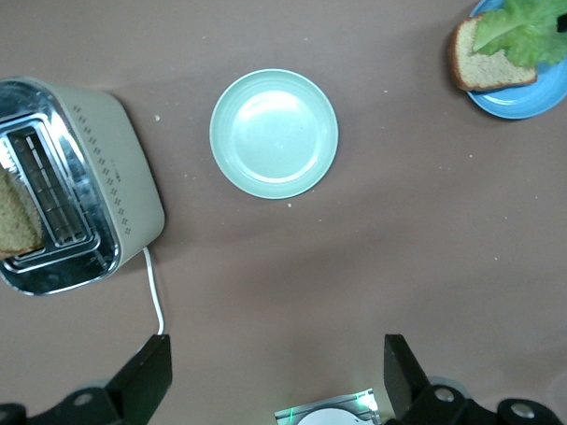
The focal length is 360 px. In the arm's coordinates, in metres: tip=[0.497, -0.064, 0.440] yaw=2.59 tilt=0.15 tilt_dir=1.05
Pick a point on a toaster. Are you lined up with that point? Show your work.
Toaster: at (69, 144)
Where the gripper would land: (293, 178)
Gap right in the image ~ -0.249 m
Gap up in the image ~ 0.075 m
Image right, in the arm's axes = (cos(yaw), sin(yaw)) = (cos(2.59), sin(2.59)) = (-0.852, 0.524)
Image up, in the arm's axes = (-sin(yaw), cos(yaw)) = (-0.524, -0.852)
Move = gap right * image right + gap up * image up = -0.249 * (-0.852, 0.524) + 0.075 * (-0.524, -0.852) = (0.173, -0.194) m
Target = tip + move = (0.497, -0.064) + (0.173, -0.194) = (0.670, -0.258) m
Length of the move = sqrt(0.173**2 + (-0.194)**2) = 0.260 m
Lined up (within 0.02 m)? 0.260 >= 0.02, so no
